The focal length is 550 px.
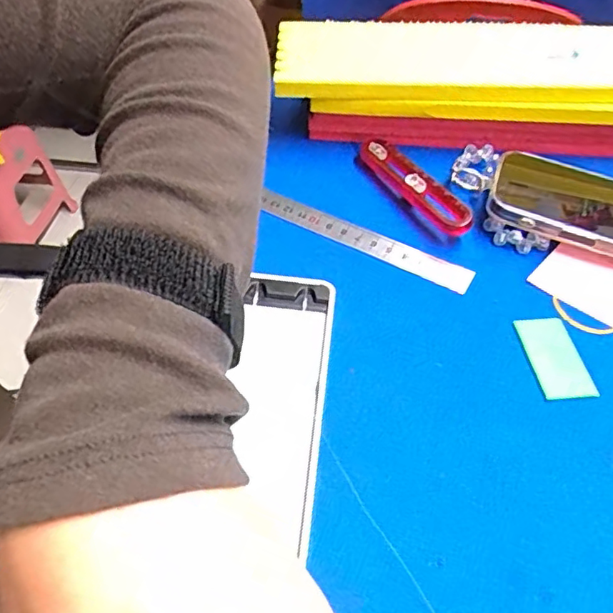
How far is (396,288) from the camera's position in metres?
0.308

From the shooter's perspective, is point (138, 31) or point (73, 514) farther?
point (138, 31)

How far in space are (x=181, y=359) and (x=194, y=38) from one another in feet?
0.447

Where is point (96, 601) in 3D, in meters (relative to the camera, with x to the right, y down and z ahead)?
(-0.048, 0.068, 0.127)

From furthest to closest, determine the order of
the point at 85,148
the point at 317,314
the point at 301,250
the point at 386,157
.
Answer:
the point at 85,148, the point at 386,157, the point at 301,250, the point at 317,314

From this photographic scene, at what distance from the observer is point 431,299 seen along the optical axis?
304 millimetres

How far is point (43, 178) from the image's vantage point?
4.609 feet

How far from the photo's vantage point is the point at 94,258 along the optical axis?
0.569ft

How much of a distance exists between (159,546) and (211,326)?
0.068 metres

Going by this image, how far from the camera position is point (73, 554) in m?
0.132

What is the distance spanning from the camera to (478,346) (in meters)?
0.284

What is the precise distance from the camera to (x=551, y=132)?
38.5 centimetres

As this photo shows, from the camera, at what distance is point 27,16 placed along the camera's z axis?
8.04 inches

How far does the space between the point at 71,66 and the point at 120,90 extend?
2.5 cm

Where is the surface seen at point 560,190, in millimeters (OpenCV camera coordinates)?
(190, -87, 413)

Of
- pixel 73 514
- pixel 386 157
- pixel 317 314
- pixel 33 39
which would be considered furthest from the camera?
pixel 386 157

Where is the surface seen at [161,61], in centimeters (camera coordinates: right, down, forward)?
(-5.7, -9.6, 21.6)

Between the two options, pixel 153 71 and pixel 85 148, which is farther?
pixel 85 148

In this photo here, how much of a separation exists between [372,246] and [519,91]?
0.501ft

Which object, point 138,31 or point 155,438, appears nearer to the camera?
point 155,438

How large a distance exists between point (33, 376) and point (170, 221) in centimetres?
6.5

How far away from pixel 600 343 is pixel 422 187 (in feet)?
0.454

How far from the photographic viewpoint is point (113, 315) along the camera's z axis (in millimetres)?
162
